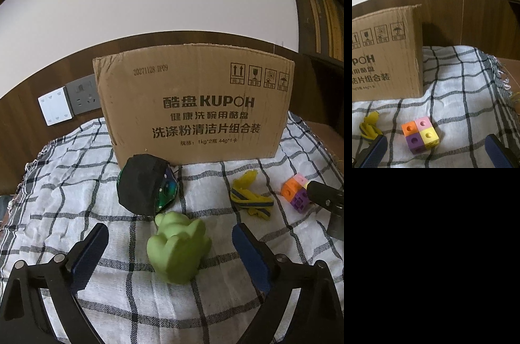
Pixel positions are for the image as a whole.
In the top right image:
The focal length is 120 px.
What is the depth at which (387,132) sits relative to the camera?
0.157m

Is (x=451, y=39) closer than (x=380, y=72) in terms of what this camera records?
No

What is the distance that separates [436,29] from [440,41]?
1.58 inches

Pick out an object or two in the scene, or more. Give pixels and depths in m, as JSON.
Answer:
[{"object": "checked cloth", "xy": [453, 88], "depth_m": 0.221}, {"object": "yellow toy", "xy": [369, 127], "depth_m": 0.154}]

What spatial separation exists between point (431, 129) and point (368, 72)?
126 mm

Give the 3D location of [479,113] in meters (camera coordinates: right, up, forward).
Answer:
(0.069, -0.045, 0.179)

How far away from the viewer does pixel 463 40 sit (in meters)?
0.349

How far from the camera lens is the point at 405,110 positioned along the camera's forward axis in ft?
0.614

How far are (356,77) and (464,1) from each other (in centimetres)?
31.7

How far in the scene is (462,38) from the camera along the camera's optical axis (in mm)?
343

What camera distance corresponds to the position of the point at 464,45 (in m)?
0.358

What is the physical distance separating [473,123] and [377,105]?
0.164 m

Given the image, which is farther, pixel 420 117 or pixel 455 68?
pixel 455 68

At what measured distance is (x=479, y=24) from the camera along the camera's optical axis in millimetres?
314

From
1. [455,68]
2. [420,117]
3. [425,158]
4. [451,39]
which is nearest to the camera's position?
[425,158]

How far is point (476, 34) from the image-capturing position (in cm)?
33.5

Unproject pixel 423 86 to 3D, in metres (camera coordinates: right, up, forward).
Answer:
(-0.023, -0.004, 0.226)

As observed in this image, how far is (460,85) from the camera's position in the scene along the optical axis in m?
0.227
